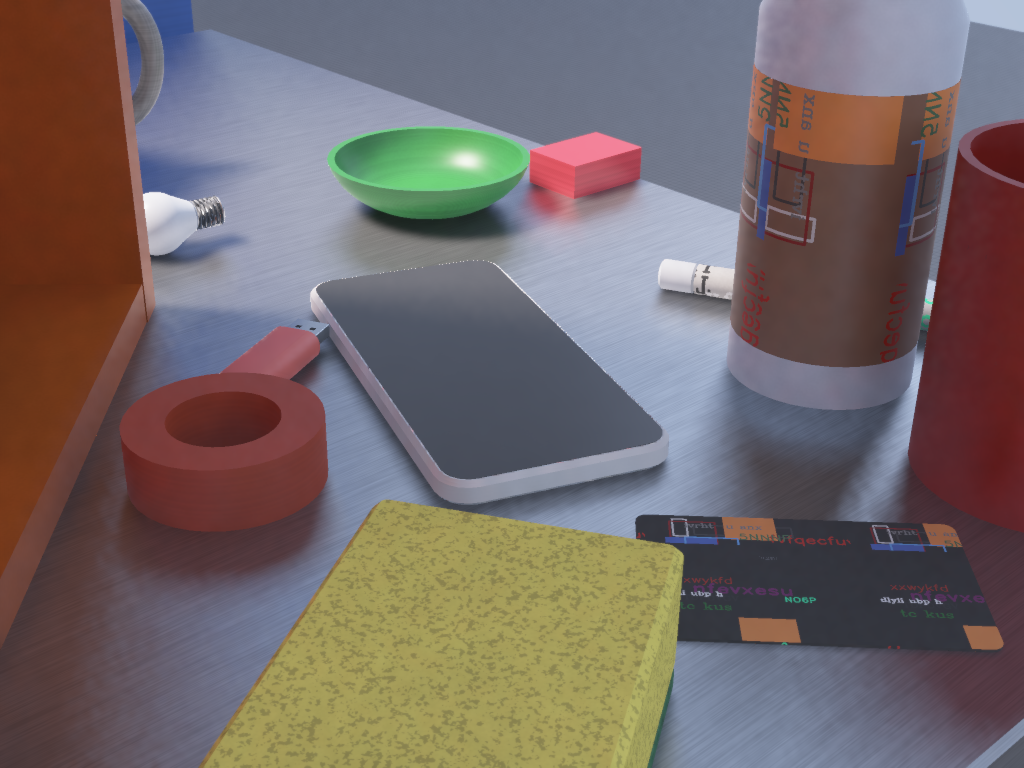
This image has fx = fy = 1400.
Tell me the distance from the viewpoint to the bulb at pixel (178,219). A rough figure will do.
Somewhere near 53 cm.
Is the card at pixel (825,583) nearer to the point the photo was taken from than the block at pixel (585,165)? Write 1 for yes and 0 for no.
1
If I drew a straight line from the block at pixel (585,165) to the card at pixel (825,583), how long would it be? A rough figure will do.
It comes to 29 cm.
